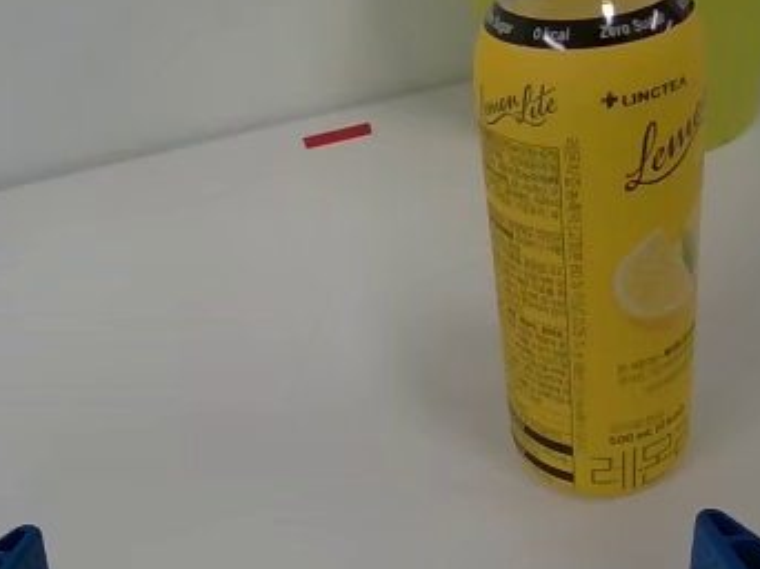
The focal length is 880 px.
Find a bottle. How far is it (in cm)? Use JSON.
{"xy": [590, 92], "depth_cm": 21.7}
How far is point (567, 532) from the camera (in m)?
0.30
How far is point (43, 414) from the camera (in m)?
0.40
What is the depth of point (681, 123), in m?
0.23
